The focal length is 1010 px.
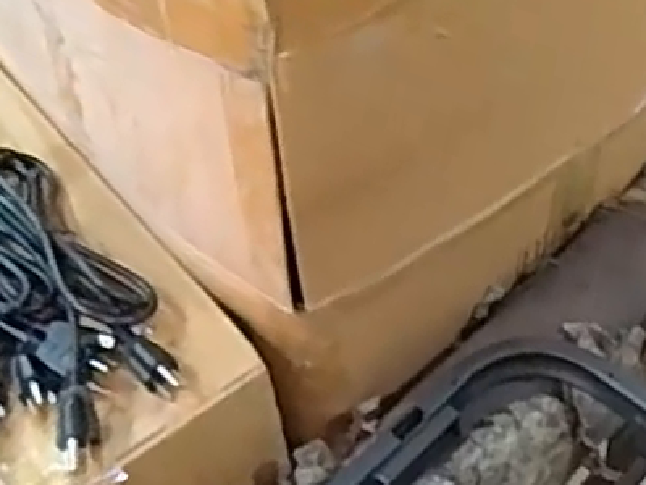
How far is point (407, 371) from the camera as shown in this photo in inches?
31.27

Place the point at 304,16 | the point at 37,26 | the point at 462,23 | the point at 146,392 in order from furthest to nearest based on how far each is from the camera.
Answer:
the point at 37,26 → the point at 146,392 → the point at 462,23 → the point at 304,16

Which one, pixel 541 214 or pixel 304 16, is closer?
pixel 304 16

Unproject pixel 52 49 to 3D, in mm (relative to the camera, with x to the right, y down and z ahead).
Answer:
(-197, -142, 752)

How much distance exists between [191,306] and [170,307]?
14 mm

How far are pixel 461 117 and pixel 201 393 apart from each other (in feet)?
0.797

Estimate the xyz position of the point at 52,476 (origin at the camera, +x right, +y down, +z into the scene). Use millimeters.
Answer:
(-162, 140, 650)

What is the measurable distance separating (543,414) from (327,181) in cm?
23.8

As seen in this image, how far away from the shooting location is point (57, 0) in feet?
2.272

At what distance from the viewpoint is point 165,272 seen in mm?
744

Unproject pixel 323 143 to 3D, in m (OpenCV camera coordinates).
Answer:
(0.001, -0.058, 0.586)

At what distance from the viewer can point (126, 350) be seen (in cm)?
69.3

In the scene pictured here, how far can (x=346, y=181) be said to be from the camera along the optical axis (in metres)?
0.614

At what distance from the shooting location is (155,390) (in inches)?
26.57

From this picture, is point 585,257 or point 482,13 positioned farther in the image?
point 585,257

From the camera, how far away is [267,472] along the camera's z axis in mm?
747

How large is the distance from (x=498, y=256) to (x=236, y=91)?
302 millimetres

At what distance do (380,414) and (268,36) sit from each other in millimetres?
317

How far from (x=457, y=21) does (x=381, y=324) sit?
0.816 feet

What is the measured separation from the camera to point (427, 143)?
2.048 feet

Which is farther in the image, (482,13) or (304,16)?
(482,13)

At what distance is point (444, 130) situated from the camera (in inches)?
24.65

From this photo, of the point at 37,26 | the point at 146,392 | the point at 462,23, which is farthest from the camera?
the point at 37,26
